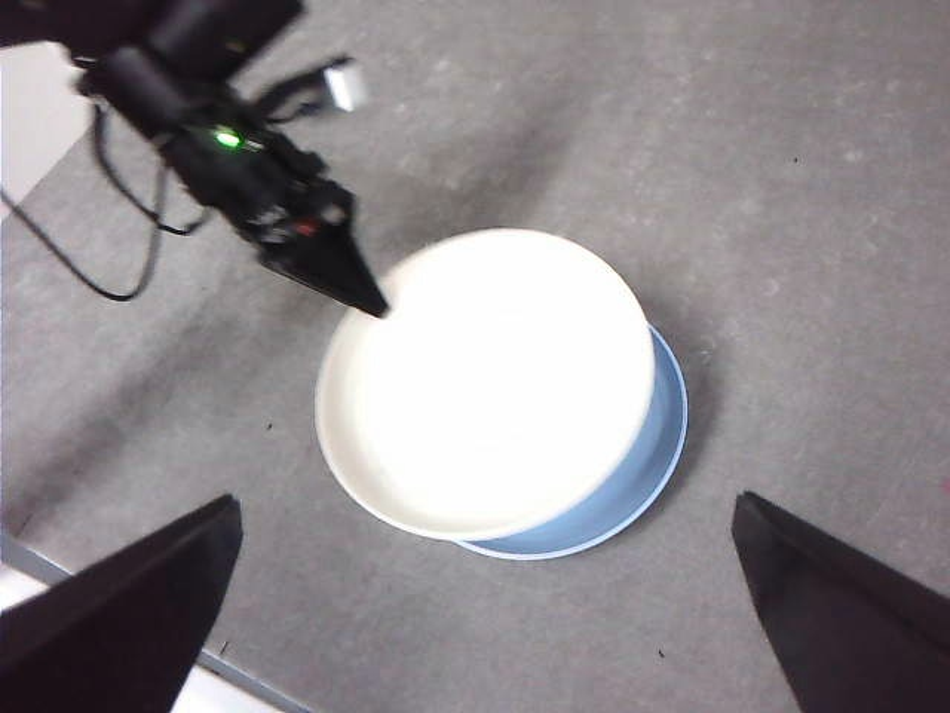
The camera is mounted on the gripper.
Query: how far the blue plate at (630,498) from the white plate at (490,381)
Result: approx. 11.1 cm
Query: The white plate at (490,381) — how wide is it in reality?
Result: approx. 22.5 cm
